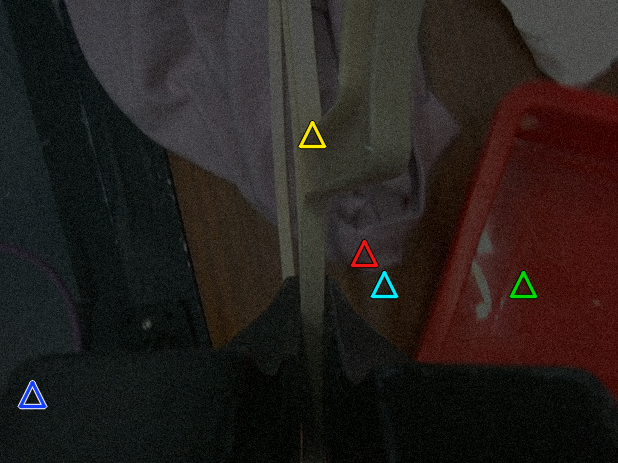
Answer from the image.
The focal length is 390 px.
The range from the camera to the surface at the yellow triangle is 9 cm.
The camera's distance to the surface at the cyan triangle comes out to 31 cm.
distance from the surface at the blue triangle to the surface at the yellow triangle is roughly 7 cm
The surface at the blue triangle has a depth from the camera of 3 cm.
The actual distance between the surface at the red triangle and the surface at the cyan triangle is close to 5 cm.
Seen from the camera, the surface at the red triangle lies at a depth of 27 cm.
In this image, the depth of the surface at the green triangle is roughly 29 cm.
